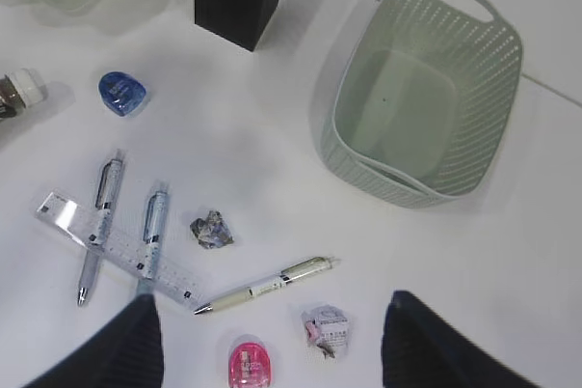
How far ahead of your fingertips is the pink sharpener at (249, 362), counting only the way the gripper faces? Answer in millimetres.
About 223 millimetres.
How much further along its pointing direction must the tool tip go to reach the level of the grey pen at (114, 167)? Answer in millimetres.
That'd be 334 millimetres.
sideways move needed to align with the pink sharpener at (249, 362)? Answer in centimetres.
1.6 centimetres left to line up with the pink sharpener at (249, 362).
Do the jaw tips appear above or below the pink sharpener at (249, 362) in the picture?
The jaw tips appear above the pink sharpener at (249, 362) in the picture.
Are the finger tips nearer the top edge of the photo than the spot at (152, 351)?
Yes.
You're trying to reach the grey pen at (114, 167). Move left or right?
I'd say left.
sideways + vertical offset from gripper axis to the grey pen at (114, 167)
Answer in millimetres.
In the gripper frame, pointing the fingers straight at the grey pen at (114, 167) calls for a shift of 144 millimetres left and 81 millimetres down.
